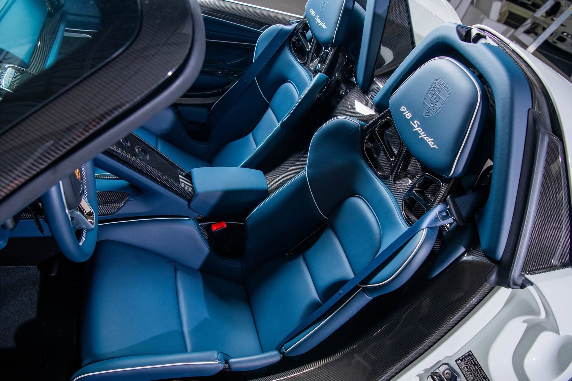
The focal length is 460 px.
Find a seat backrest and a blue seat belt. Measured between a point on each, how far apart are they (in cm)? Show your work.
Seat backrest: at (354, 210), depth ≈ 114.7 cm
Blue seat belt: at (422, 224), depth ≈ 91.1 cm
Offset across the image ≈ 10.0 cm
Depth offset = 114.7 − 91.1 = 23.6 cm
Distance = √(offset across the image² + depth offset²) = √(10.0² + 23.6²) = 25.6 cm
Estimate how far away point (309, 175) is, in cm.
120.3
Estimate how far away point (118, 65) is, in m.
0.667
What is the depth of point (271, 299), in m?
1.281
